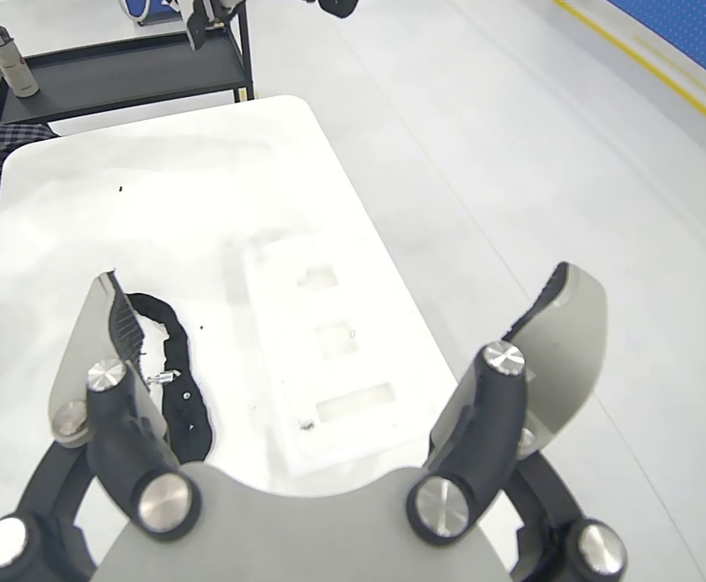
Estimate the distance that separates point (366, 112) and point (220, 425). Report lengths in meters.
around 1.551 m
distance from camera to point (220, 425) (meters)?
around 0.457 m
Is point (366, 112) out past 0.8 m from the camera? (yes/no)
yes
